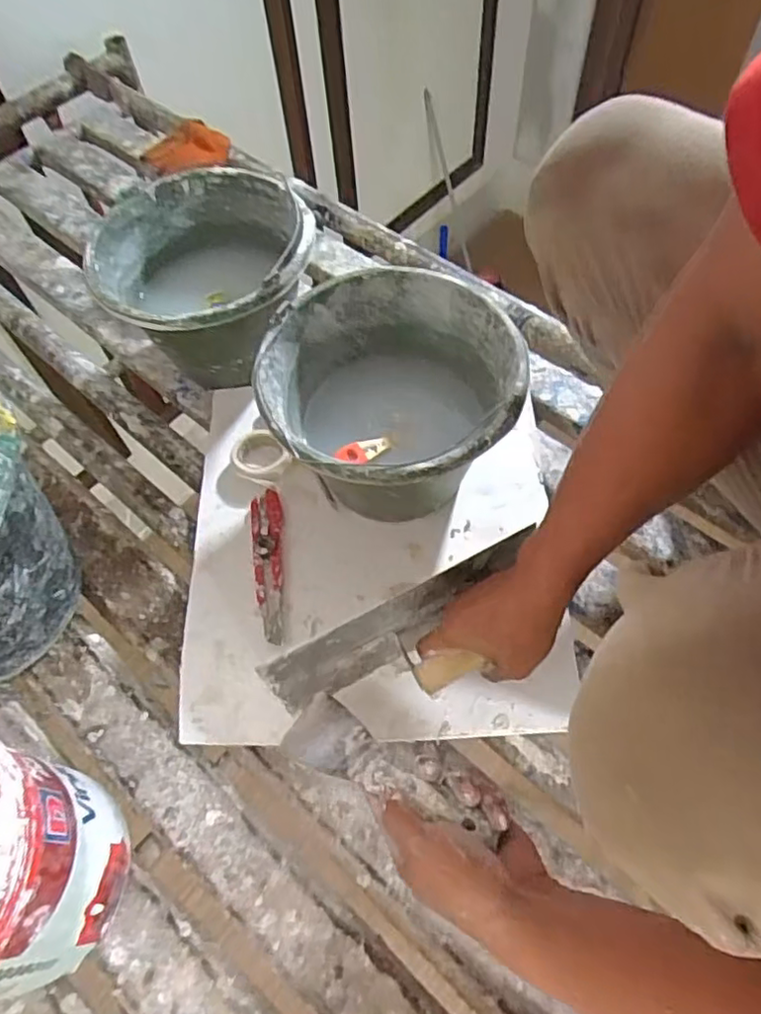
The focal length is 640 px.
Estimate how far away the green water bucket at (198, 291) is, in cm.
74.4
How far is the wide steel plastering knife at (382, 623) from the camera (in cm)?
55.2
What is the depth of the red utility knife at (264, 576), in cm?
68.6
